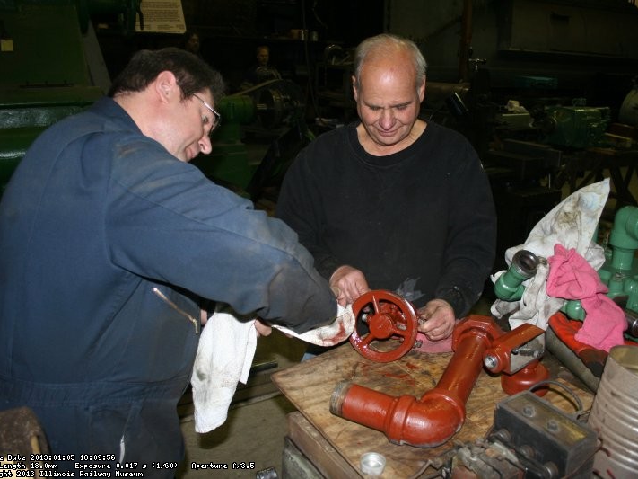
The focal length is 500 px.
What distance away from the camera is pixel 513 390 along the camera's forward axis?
1.11 meters

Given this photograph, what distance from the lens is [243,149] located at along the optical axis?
10.7ft

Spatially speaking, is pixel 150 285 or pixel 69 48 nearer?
pixel 150 285

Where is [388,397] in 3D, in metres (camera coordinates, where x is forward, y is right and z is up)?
(0.96, 0.13, -0.31)

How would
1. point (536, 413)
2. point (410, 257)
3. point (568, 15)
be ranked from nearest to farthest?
point (536, 413) → point (410, 257) → point (568, 15)

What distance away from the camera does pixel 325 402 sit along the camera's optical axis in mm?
1088

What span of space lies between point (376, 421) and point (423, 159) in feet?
2.83

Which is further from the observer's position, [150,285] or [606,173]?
[606,173]

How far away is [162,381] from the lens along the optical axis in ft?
3.54

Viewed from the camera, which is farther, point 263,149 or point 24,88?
point 263,149

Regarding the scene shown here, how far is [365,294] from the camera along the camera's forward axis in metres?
1.25

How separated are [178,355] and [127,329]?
17 cm

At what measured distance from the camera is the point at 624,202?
4814 millimetres

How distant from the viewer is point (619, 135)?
509cm

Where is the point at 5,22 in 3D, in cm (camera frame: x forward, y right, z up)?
(262, -164, 113)

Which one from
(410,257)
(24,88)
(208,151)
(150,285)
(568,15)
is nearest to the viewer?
(150,285)

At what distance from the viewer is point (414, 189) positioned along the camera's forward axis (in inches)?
59.7

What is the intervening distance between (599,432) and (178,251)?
2.55 feet

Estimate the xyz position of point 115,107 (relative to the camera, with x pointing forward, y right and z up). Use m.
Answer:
(0.99, -0.40, 0.26)

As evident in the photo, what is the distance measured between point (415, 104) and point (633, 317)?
81cm

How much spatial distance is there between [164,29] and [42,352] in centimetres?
296

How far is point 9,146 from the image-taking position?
2131mm

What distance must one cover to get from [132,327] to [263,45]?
6.09 m
